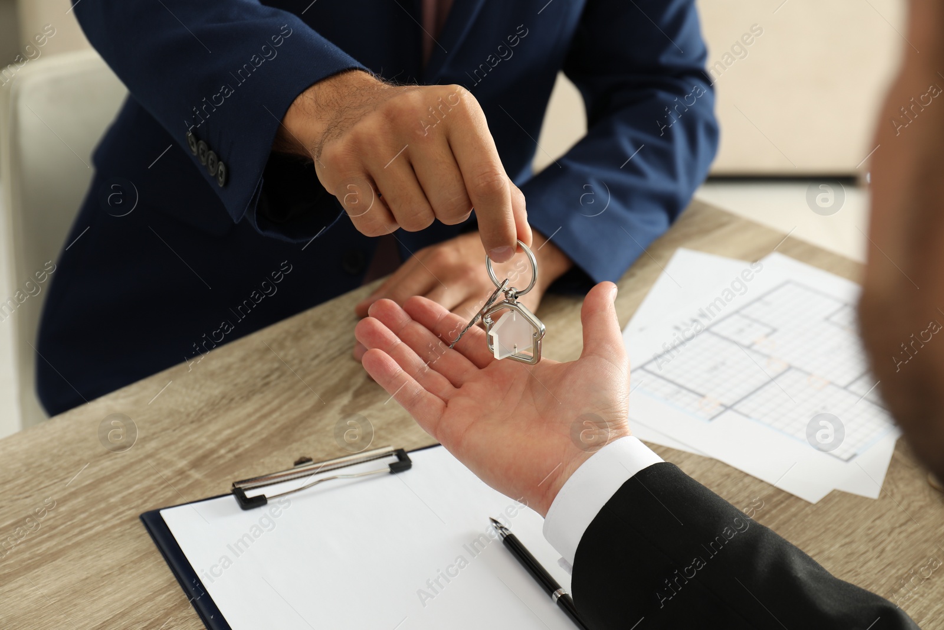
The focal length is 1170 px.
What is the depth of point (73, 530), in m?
0.646
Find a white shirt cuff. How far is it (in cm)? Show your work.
Pixel: (593, 491)
Endpoints: (550, 542), (638, 438)
Apparent size = √((638 - 550)² + (542 - 438)²) = 136 px
True size ≈ 7.3 cm
Distance from the camera = focal length · true size / apparent size = 1170 · 7.3 / 136 = 62.8 cm
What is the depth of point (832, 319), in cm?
86.0
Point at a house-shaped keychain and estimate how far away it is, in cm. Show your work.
Pixel: (514, 332)
Endpoints: (493, 306), (537, 361)
Apparent size = √((537 - 493)² + (361 - 306)²) = 70 px
True size ≈ 4.2 cm
Distance from the camera = focal length · true size / apparent size = 1170 · 4.2 / 70 = 70.2 cm
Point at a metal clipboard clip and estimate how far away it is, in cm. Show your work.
Pixel: (314, 470)
Endpoints: (232, 493), (406, 453)
Apparent size = √((406 - 232)² + (493 - 453)²) = 179 px
True size ≈ 10.3 cm
Distance from the camera = focal length · true size / apparent size = 1170 · 10.3 / 179 = 67.3 cm
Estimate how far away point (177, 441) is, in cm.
71.5
